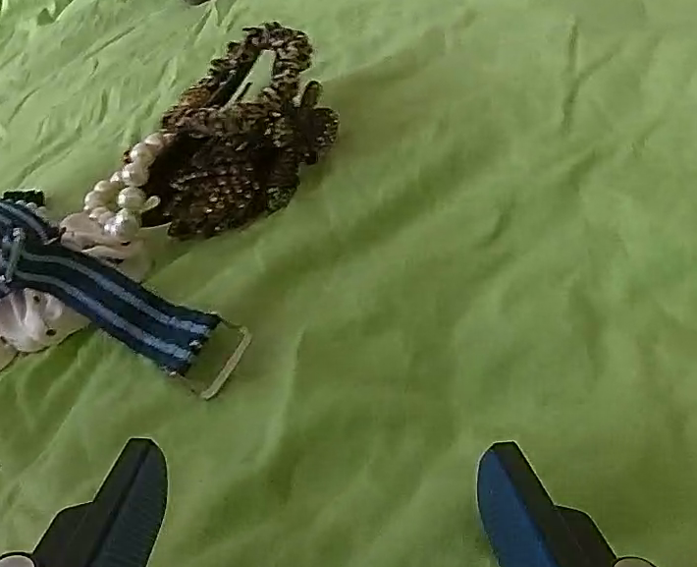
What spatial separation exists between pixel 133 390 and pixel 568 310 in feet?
0.435

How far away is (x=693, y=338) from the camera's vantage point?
0.450ft

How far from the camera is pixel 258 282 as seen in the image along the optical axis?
19.4 centimetres

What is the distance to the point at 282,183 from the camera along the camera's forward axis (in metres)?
0.221

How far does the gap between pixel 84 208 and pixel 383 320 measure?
0.159 m

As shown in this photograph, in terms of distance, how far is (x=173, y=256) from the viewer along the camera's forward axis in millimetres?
221

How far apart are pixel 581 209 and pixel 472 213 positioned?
35 mm

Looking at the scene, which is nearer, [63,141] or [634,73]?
[634,73]

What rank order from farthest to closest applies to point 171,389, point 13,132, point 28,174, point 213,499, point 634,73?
point 13,132 → point 28,174 → point 634,73 → point 171,389 → point 213,499

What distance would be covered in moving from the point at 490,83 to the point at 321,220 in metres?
0.093

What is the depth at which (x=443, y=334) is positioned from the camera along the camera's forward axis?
0.162m

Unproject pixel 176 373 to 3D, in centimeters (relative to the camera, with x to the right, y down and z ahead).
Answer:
(-5.2, 2.7, 17.7)

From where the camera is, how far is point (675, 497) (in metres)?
0.112

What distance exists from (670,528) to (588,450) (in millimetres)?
28

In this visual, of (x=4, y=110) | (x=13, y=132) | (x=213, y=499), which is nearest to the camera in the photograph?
(x=213, y=499)

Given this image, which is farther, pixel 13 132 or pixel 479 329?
pixel 13 132

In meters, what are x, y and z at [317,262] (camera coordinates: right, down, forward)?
(-0.010, -0.007, 0.193)

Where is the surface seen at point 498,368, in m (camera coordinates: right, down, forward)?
(0.038, 0.022, 0.150)

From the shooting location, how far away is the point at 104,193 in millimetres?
252

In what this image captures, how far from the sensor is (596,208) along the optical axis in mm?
173

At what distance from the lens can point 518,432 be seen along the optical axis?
0.137 metres

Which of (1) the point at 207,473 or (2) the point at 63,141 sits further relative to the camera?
(2) the point at 63,141

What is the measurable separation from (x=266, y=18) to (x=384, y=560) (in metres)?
0.313
